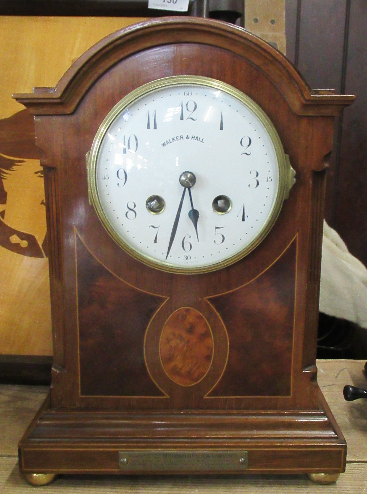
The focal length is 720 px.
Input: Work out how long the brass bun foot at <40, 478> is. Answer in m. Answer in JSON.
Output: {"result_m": 0.019}
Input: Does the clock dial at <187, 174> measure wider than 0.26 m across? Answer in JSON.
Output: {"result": false}
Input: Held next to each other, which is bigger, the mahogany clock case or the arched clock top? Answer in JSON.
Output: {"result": "mahogany clock case"}
